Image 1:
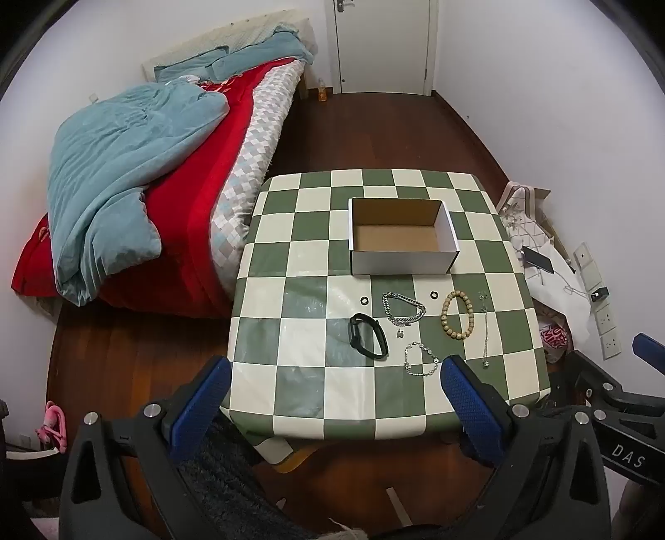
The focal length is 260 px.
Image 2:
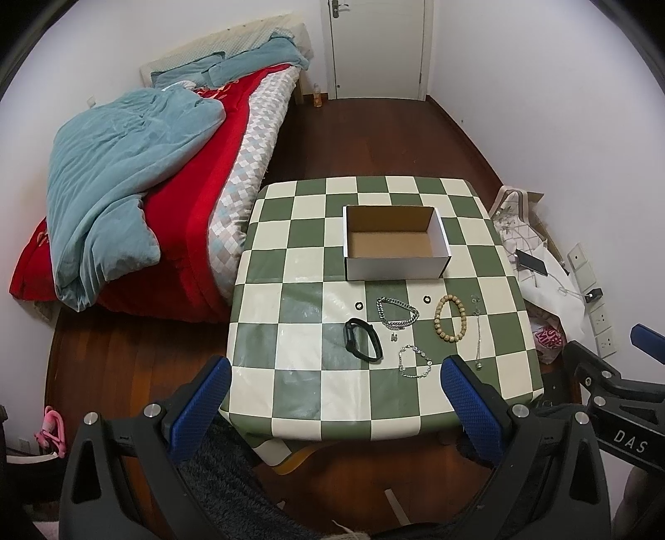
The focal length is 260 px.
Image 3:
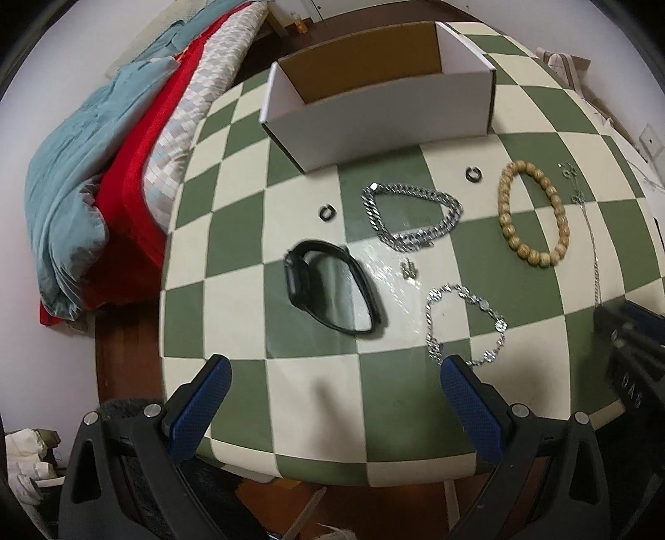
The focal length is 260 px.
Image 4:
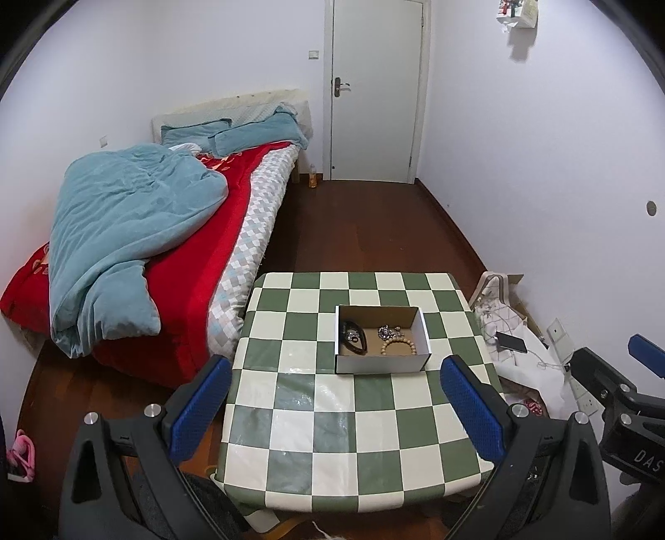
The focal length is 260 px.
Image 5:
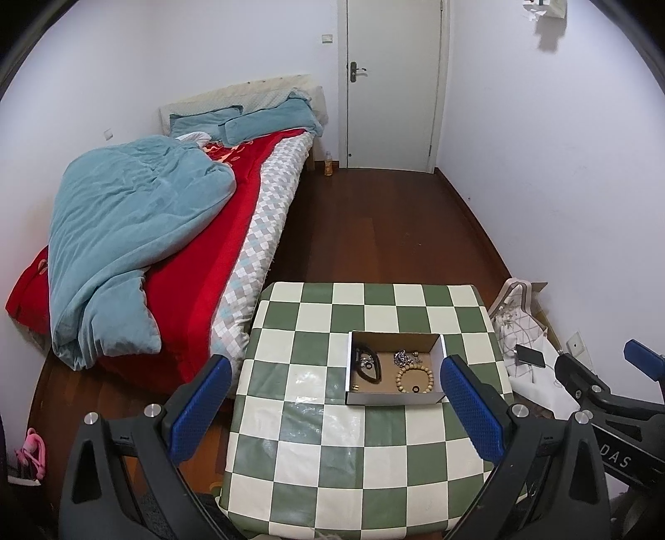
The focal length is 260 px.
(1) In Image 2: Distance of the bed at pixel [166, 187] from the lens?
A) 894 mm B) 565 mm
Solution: B
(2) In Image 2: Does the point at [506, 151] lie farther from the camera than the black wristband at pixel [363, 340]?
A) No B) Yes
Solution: B
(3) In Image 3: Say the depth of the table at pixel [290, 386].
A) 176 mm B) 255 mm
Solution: A
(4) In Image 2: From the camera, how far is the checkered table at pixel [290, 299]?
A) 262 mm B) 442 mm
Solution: B
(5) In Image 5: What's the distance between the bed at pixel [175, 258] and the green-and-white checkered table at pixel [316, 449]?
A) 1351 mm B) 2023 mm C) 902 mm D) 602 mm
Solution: D
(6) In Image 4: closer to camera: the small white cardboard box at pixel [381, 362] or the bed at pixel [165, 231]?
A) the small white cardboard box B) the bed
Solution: A
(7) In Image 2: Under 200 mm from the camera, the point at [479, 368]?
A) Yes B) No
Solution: B
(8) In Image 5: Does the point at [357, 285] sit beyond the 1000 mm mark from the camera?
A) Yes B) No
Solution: B
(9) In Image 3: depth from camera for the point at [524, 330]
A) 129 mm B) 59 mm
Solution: A
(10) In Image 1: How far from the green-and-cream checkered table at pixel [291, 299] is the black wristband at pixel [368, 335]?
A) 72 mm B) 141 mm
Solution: B
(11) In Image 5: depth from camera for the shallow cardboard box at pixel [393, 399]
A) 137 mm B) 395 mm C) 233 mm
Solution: B
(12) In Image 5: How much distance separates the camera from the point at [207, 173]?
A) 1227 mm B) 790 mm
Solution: B
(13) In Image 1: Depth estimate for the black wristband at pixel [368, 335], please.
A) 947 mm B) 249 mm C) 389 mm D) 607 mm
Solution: C
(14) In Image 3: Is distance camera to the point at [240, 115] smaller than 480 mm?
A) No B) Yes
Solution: B
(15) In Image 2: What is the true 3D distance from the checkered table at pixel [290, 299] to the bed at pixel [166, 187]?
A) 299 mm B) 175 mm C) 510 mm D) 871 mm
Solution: C
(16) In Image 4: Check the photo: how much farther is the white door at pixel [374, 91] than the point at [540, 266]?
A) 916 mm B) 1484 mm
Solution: A
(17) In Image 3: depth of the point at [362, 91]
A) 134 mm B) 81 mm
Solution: A
